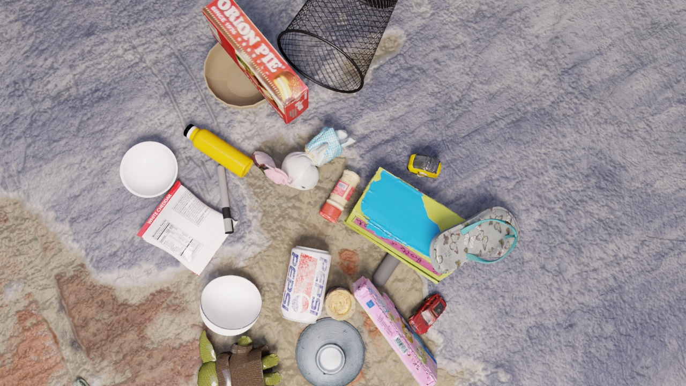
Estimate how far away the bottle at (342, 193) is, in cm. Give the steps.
Opposite edges: (354, 171), (326, 219)
Actual size ≈ 11.0 cm
Apparent size = √((354 − 326)² + (219 − 171)²) = 56 px
Focal length ≈ 490 px
Depth = focal length × actual size ÷ apparent size = 490 × 11.0 ÷ 56 = 96.2 cm
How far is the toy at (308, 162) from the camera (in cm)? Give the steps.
Opposite edges: (263, 172), (355, 140)
Actual size ≈ 19.3 cm
Apparent size = √((355 − 263)² + (172 − 140)²) = 97 px
Depth = focal length × actual size ÷ apparent size = 490 × 19.3 ÷ 97 = 97.5 cm
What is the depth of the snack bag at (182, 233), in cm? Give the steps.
Opposite edges: (157, 206), (217, 250)
Actual size ≈ 14.5 cm
Apparent size = √((217 − 157)² + (250 − 206)²) = 74 px
Depth = focal length × actual size ÷ apparent size = 490 × 14.5 ÷ 74 = 96.0 cm
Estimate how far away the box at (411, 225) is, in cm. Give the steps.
Opposite edges: (350, 212), (448, 275)
Actual size ≈ 22.4 cm
Apparent size = √((448 − 350)² + (275 − 212)²) = 117 px
Depth = focal length × actual size ÷ apparent size = 490 × 22.4 ÷ 117 = 93.8 cm
